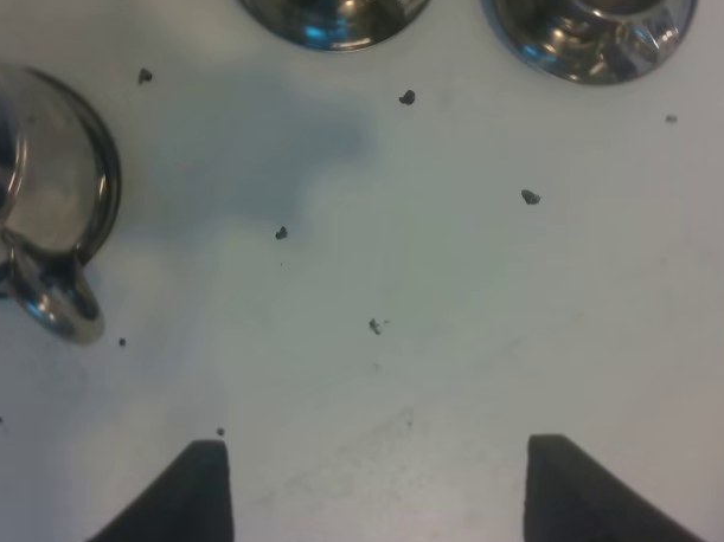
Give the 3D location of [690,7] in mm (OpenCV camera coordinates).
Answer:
(149, -120, 331)

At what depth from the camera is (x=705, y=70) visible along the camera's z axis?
0.336 meters

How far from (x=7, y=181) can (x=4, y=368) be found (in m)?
0.120

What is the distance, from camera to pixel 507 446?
336 millimetres

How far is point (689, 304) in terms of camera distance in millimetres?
340

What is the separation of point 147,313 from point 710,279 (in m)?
0.259

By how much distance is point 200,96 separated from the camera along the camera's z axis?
0.319 metres

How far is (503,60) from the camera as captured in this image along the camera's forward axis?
32.9 centimetres

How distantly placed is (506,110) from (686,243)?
0.104 m

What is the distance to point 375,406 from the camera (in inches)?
13.01

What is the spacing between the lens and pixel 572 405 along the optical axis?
338 mm

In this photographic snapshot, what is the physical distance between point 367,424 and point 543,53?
18.6cm

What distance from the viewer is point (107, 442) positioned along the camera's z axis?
322mm

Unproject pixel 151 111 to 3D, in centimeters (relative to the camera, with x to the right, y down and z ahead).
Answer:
(-9.3, -7.0, 31.8)

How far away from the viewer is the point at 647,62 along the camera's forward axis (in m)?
0.330

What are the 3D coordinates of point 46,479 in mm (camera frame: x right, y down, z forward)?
(-139, 92, 320)

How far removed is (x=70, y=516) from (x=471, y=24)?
11.15 inches

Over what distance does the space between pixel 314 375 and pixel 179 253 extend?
0.082 meters
